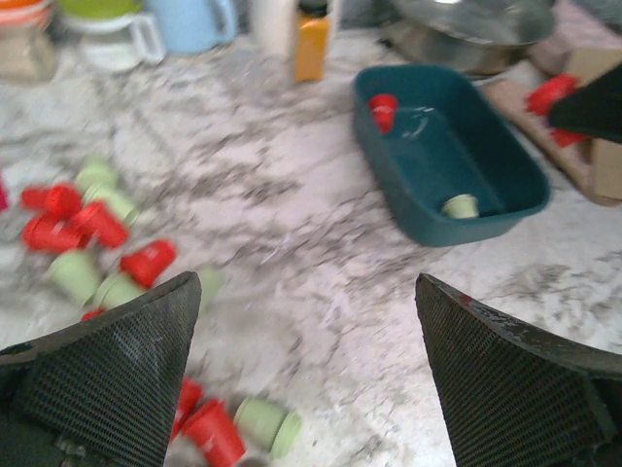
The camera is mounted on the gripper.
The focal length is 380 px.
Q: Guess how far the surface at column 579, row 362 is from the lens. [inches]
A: 2.6
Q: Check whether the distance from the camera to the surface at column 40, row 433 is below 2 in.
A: no
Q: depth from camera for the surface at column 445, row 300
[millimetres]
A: 114
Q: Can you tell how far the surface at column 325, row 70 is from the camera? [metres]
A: 0.562
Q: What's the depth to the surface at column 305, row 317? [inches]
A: 13.6
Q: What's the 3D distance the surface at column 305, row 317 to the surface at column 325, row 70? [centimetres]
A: 38.6
